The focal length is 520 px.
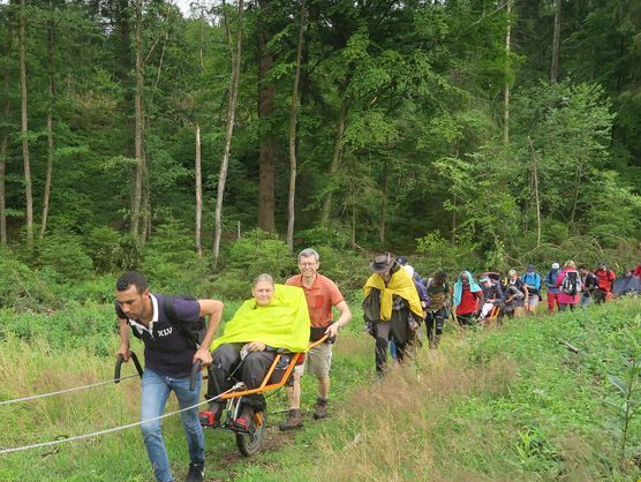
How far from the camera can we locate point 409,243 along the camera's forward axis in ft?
91.5

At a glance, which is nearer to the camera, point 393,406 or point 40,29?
point 393,406

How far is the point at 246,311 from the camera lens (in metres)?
5.53

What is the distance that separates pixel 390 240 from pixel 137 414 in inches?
900

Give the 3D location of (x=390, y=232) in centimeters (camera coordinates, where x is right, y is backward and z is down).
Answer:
(380, -2849, -48)

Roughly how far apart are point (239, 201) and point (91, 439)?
23347mm

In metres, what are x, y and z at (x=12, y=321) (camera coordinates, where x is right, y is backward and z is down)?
(-6.27, -10.42, 1.63)

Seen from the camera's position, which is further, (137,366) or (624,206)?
(624,206)

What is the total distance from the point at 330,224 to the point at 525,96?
35.6ft

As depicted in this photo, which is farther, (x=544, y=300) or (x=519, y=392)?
(x=544, y=300)

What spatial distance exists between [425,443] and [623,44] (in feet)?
102

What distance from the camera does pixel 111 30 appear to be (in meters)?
24.9

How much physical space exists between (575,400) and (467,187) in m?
16.4

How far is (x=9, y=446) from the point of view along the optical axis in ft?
17.1

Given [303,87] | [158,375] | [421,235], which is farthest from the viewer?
[421,235]

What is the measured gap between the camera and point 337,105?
21686 mm

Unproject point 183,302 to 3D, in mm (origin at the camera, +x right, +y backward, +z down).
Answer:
(-1133, -4284, 510)

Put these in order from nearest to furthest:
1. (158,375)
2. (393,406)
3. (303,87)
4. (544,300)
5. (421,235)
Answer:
(158,375) → (393,406) → (544,300) → (303,87) → (421,235)

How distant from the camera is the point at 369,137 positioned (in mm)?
19481

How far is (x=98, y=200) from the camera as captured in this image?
26.1 meters

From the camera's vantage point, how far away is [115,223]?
26.3 meters

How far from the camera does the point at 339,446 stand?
5.02 metres

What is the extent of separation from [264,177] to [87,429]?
16198mm
